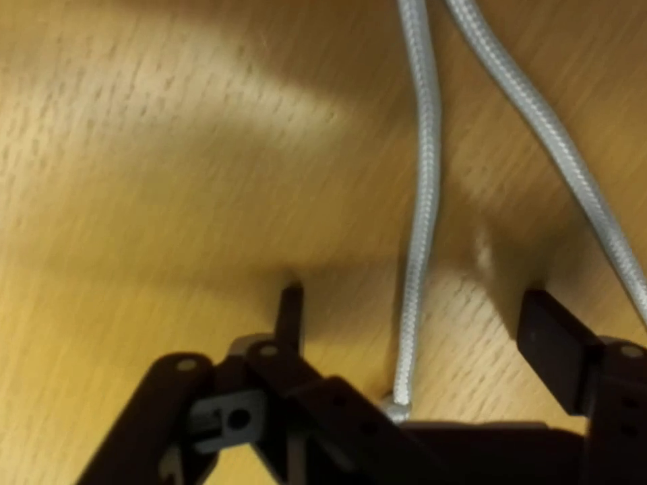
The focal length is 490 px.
Prompt: From the viewpoint of this shot, is the spot at <469, 248> under 300 millimetres away?
Response: yep

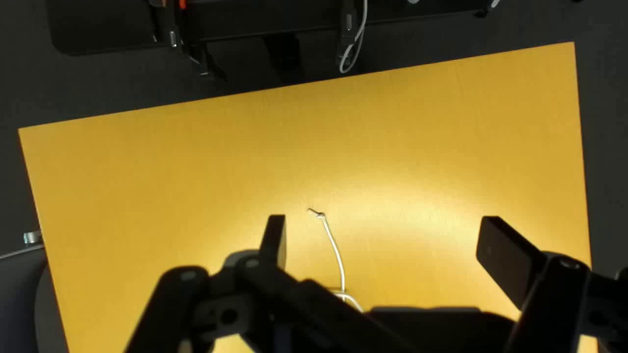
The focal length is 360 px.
Prompt: From the viewpoint of this shot, is the spot at <378, 80> under 300 millimetres away?
Response: nope

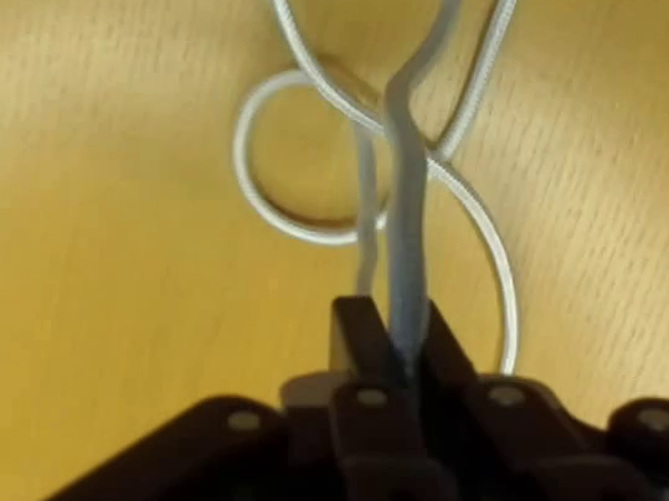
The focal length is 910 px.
Prompt: From the viewpoint of this shot, is the spot at <619, 103> under 200 millimetres away?
Response: nope

